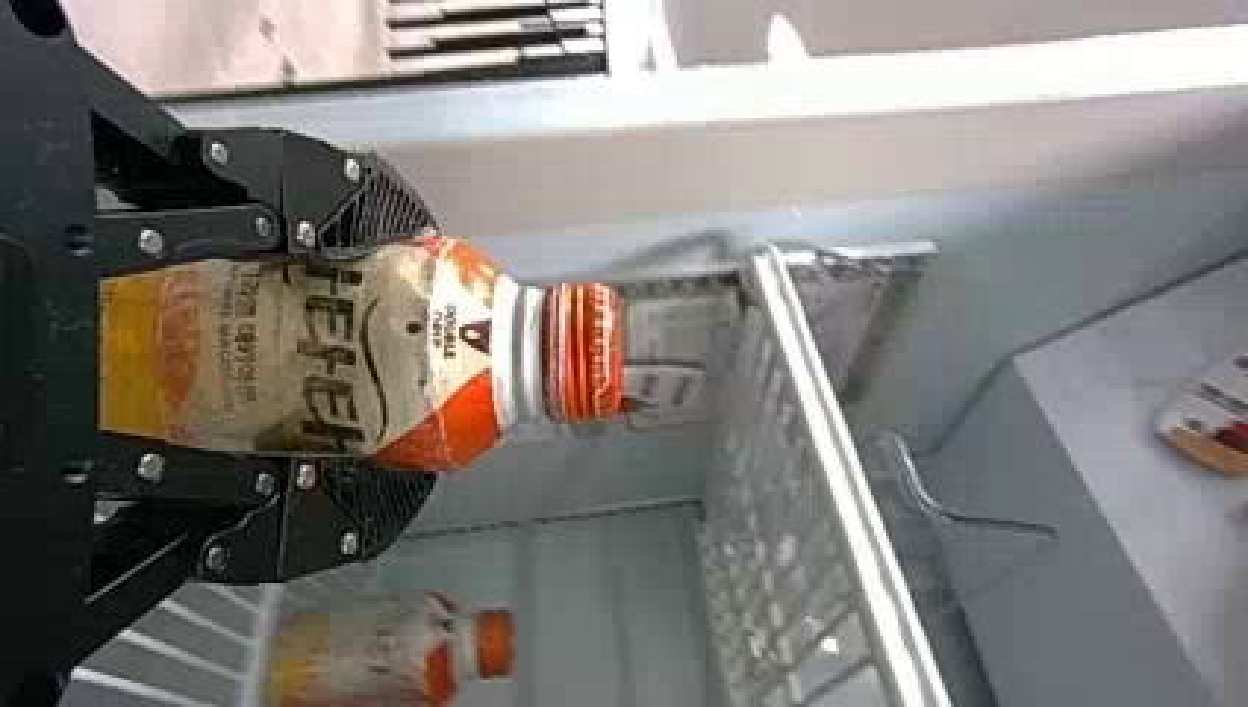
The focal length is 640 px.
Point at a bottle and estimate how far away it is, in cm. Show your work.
Position in the image: (392, 652)
Edge pixels: (272, 649), (513, 649)
Size in pixels = 513 - 272 = 241 px
Real size ≈ 13.1 cm
Distance from the camera = focal length × real size / size in pixels = 640 × 13.1 / 241 = 34.8 cm
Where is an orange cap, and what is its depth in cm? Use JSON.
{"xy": [578, 393], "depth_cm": 13.6}
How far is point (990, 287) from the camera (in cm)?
36.2
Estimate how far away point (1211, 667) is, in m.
0.309
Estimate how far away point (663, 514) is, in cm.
56.5
